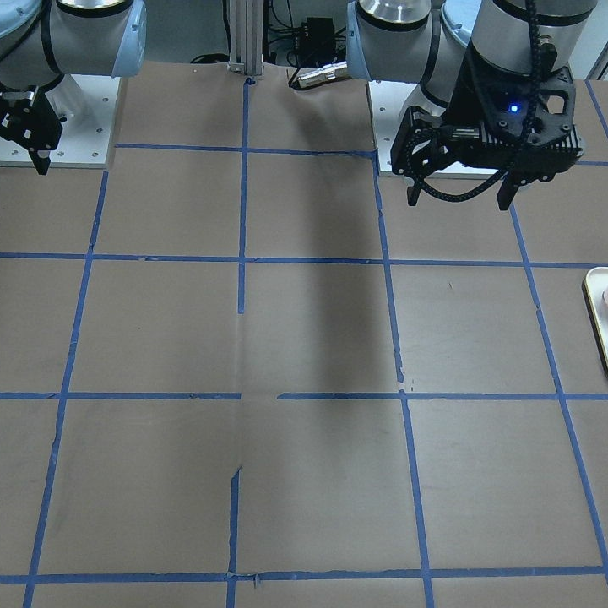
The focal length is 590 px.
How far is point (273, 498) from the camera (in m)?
0.78
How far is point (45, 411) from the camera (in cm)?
82.8
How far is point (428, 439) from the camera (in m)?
0.83
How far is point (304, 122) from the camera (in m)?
1.13
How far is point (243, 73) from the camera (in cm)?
117.6
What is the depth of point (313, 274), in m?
0.96
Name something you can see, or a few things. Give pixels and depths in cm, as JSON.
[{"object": "aluminium frame post", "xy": [245, 17], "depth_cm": 108.9}]
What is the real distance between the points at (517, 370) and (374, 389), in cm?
22.5
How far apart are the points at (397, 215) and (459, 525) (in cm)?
51.9
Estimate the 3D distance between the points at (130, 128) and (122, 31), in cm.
21.9
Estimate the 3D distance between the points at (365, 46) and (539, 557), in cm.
78.7
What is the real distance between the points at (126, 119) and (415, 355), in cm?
69.5
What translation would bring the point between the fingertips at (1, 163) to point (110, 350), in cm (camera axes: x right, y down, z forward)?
4.0, 21.6, 25.4
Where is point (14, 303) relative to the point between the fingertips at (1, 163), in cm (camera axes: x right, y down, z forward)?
-11.7, 14.7, 28.5
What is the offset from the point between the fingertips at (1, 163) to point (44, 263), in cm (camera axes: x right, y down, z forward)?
-8.7, 8.2, 32.1
